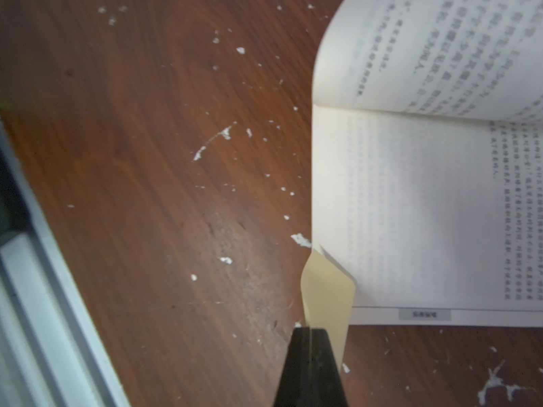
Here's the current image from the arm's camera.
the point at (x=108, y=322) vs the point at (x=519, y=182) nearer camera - the point at (x=519, y=182)
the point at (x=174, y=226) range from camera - 16.4 centimetres
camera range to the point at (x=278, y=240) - 15.0 centimetres
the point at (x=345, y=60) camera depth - 11.5 centimetres
